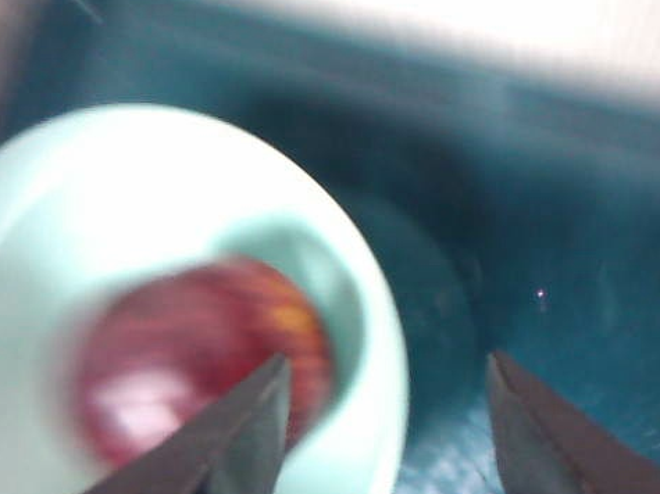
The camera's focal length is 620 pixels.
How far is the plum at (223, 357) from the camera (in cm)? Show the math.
Real size: about 6.5 cm
Edges: (71, 378), (328, 343)
Size in the image = sqrt((328 - 71)^2 + (378 - 343)^2) = 259 px
Depth = focal length * real size / size in the image = 620 * 6.5 / 259 = 15.6 cm
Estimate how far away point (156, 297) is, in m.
0.16
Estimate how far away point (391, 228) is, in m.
0.20
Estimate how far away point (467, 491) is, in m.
0.18
